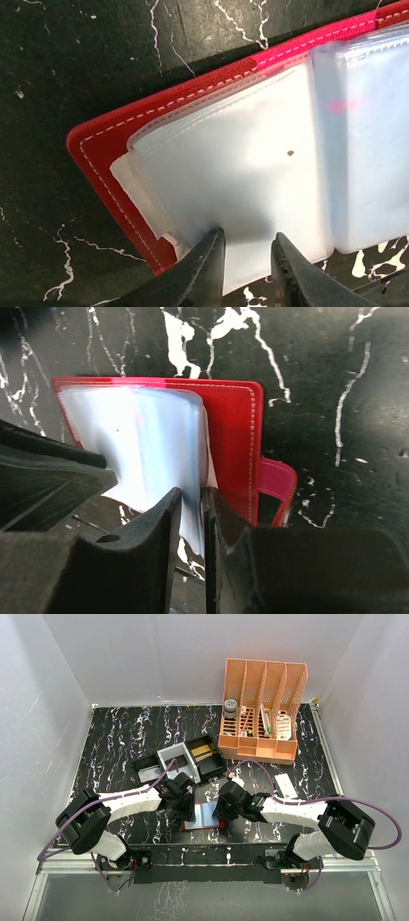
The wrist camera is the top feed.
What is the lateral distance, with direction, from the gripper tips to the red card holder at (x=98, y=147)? 1.7 in left, roughly.
